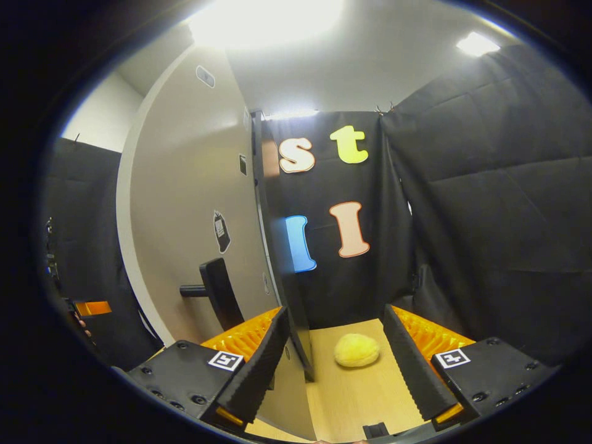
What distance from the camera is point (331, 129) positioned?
104.8 cm

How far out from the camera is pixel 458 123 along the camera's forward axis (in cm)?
47.7

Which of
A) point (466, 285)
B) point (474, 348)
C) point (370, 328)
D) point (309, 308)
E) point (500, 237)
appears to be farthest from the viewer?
point (309, 308)

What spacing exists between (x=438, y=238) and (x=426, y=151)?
0.462 meters

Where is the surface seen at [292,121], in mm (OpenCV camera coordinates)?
(-49, -686, 1050)

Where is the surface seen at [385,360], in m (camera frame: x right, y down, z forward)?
(0.290, 0.577, 0.493)

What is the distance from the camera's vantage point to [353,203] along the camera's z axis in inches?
39.79

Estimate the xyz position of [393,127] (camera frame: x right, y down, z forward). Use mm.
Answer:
(540, -642, 934)

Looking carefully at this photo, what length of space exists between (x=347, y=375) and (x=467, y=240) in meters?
0.723

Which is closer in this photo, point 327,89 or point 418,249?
point 418,249

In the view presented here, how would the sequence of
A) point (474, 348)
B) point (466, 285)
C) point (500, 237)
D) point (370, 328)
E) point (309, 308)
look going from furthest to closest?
point (309, 308)
point (370, 328)
point (466, 285)
point (500, 237)
point (474, 348)

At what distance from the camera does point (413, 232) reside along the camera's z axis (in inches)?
35.60

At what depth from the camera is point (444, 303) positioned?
668 mm

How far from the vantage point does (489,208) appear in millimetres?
415

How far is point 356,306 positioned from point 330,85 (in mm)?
1672

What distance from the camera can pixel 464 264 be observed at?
0.540 m

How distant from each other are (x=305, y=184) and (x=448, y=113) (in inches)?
31.58

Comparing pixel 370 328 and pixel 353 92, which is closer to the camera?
pixel 370 328

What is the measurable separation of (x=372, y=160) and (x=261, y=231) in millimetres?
901

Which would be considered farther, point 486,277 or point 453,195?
point 453,195

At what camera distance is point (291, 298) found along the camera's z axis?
0.498m

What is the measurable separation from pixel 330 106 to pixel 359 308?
4.824 feet

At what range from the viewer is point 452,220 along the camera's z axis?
59.4 cm
